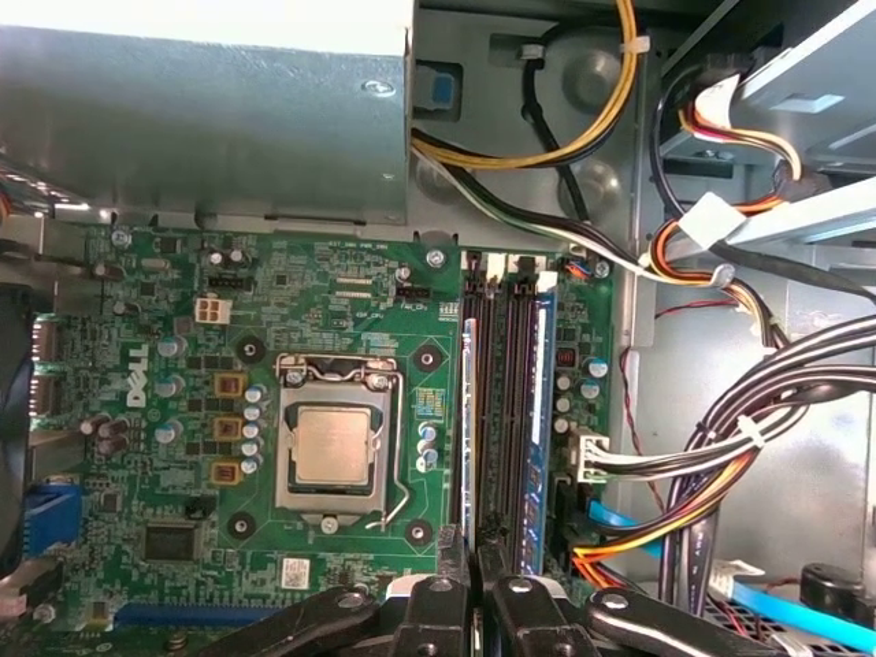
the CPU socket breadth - 0.051 meters.
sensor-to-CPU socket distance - 0.229 meters.
